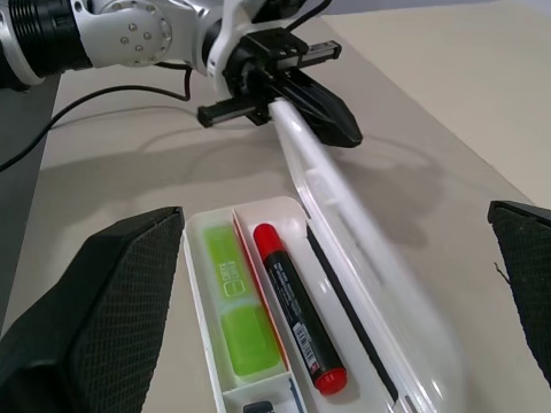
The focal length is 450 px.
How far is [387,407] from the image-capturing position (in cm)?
21.1

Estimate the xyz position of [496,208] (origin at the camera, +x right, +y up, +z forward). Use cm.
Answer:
(4.9, 0.0, 9.8)

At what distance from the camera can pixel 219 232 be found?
0.285 m

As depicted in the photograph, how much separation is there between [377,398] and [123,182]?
0.234 m

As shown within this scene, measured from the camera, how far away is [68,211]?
320 mm

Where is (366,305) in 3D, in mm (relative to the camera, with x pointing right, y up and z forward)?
(48, -52, 236)

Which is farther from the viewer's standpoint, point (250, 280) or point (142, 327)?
point (250, 280)

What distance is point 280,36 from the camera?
293 mm

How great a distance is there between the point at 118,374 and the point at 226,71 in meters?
0.263

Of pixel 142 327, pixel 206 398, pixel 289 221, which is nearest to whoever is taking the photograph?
pixel 142 327

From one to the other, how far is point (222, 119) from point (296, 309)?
0.128m

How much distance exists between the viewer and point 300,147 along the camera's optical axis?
266mm

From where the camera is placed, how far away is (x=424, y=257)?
0.998ft

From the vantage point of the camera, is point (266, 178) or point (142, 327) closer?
point (142, 327)

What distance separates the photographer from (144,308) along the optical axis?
0.260ft

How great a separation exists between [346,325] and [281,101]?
13.9cm

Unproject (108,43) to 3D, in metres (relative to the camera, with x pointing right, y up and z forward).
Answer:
(-0.116, 0.114, 0.316)

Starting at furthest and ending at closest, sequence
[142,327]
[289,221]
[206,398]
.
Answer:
[289,221] > [206,398] > [142,327]

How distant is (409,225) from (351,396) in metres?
0.148

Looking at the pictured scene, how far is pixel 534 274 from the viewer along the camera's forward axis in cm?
8.3

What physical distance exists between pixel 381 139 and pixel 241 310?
0.244 meters

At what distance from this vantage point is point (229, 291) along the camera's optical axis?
0.810 feet

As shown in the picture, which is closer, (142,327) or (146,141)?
(142,327)
